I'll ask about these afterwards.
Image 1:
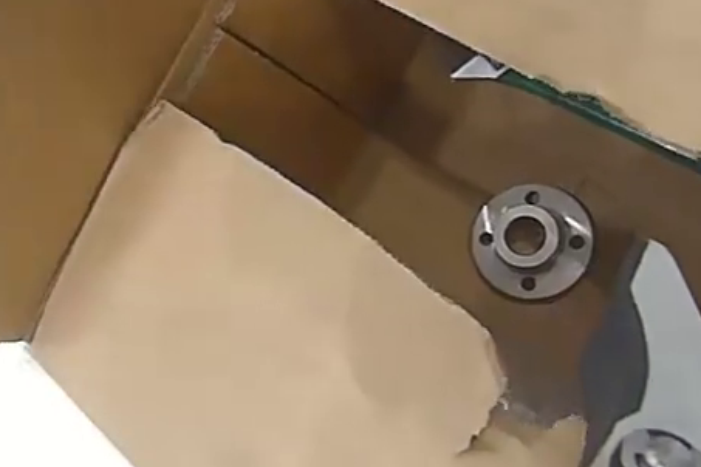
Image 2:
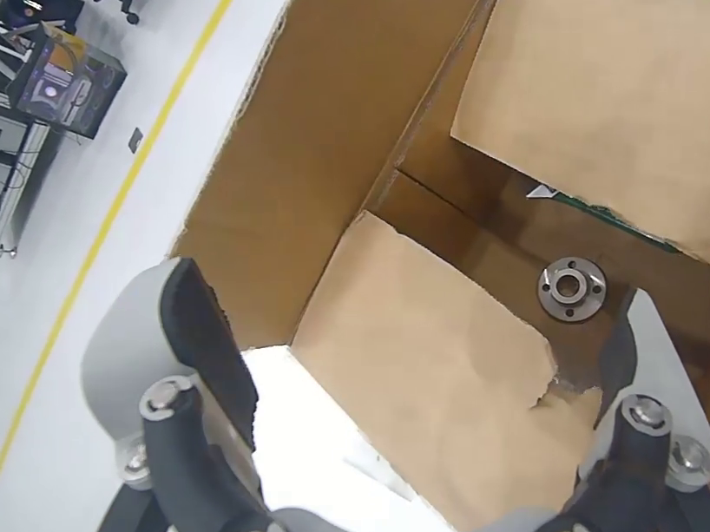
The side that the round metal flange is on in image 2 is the right.
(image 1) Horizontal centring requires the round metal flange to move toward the left.
